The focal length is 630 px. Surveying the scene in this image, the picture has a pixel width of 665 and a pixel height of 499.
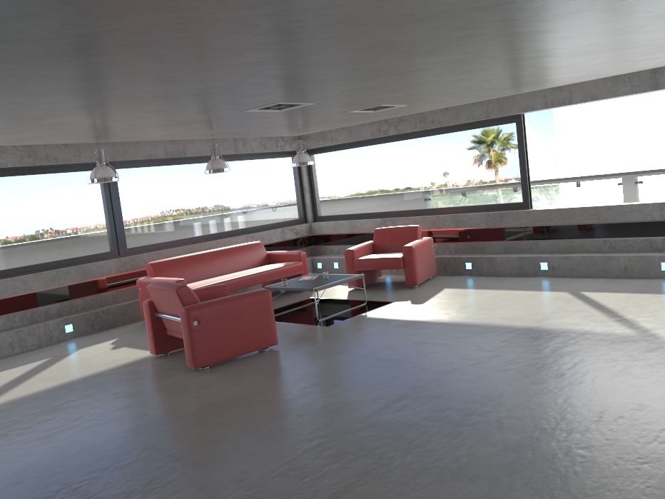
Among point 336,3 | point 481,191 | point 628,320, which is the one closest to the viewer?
point 336,3

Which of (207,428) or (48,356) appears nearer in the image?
(207,428)

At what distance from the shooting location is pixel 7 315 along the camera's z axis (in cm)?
859

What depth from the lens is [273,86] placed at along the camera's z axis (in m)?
5.49

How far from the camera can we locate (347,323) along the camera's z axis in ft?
25.7

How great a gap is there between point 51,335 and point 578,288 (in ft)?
23.4

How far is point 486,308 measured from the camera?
7757 millimetres

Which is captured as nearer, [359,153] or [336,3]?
[336,3]

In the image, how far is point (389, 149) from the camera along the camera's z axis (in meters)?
11.6

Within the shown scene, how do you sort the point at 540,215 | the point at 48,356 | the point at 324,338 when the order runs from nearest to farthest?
1. the point at 324,338
2. the point at 48,356
3. the point at 540,215

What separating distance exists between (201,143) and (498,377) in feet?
24.3

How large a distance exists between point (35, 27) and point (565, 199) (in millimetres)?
10621

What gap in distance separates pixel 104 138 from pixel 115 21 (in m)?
5.37

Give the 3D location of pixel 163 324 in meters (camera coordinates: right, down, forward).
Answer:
(-1.92, 0.85, 7.24)

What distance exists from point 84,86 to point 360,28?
2.10 m

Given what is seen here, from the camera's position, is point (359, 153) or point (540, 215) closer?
point (540, 215)

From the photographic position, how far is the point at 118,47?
3.54 metres

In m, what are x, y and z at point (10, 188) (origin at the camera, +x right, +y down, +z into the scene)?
(-4.46, -0.85, 8.78)

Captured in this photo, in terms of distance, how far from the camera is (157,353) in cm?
720

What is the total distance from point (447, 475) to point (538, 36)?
10.3ft

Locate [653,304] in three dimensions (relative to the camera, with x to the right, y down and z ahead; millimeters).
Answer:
(3558, 609, 7008)

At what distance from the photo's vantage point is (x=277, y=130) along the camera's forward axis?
978 centimetres

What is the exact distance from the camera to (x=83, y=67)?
3936 mm
